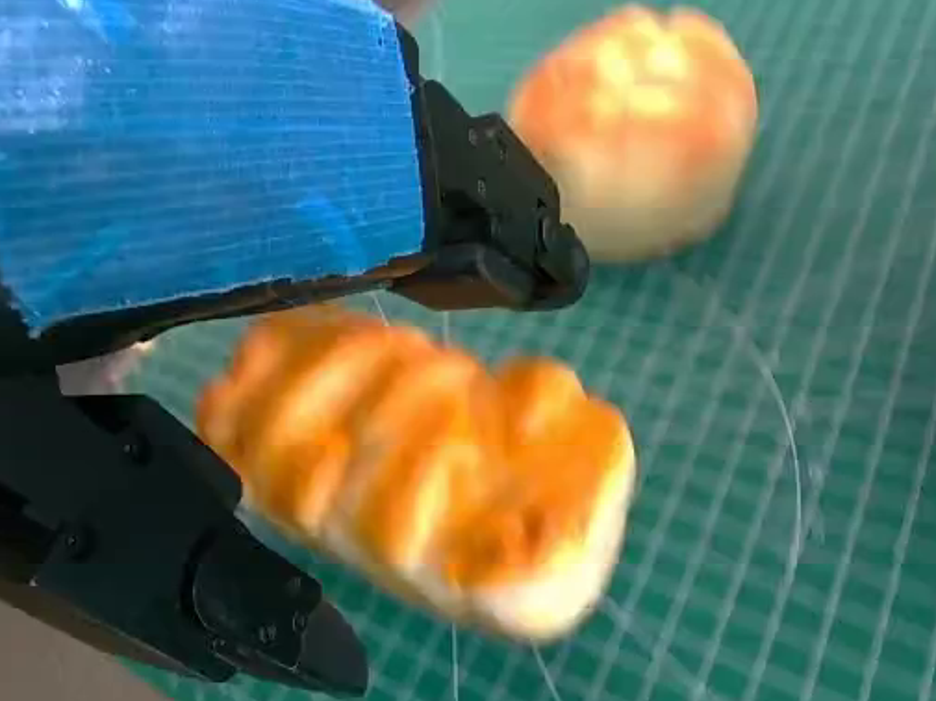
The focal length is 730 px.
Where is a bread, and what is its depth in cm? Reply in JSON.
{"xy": [466, 483], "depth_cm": 15.0}
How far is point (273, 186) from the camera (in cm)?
7.1
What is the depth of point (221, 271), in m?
0.068
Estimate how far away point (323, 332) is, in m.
0.174
